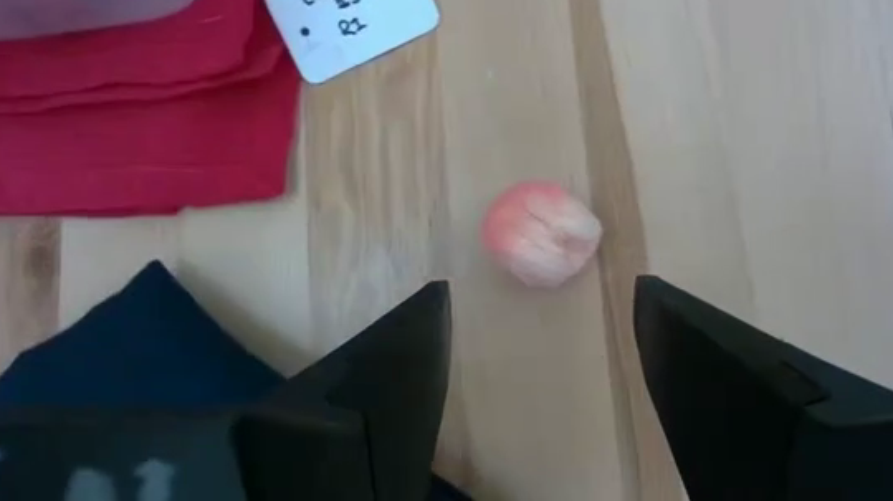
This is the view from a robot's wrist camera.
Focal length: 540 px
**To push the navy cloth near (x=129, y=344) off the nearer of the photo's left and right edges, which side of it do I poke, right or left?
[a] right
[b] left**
[a] right

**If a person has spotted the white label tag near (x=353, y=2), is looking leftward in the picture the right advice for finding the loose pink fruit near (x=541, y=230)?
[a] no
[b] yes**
[a] no

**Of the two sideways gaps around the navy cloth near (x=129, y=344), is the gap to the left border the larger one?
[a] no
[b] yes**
[a] no

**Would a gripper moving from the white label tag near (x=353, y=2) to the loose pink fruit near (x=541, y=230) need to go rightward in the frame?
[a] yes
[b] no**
[a] yes

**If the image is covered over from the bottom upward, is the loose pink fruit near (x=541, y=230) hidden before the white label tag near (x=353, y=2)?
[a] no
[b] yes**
[b] yes

